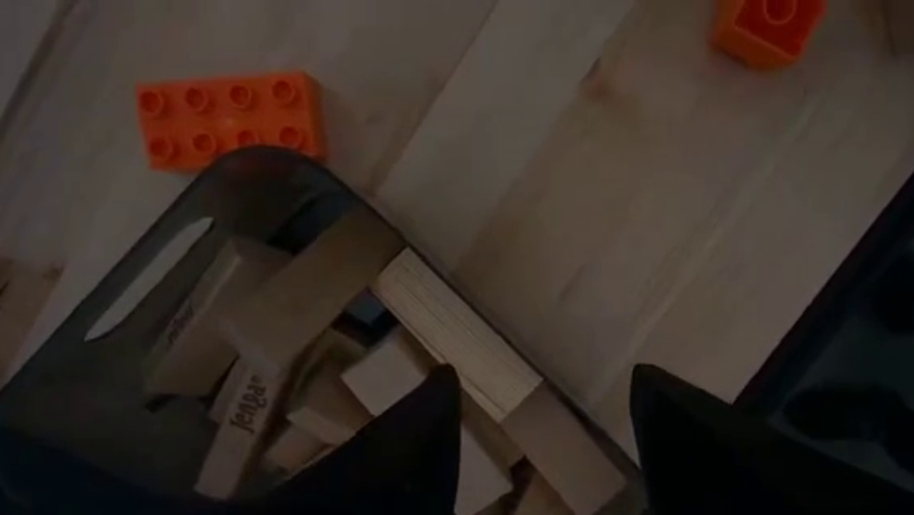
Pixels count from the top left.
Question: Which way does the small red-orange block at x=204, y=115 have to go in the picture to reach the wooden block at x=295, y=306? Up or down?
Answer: down

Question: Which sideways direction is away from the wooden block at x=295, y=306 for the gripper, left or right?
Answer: right

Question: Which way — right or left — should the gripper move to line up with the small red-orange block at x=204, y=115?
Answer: left

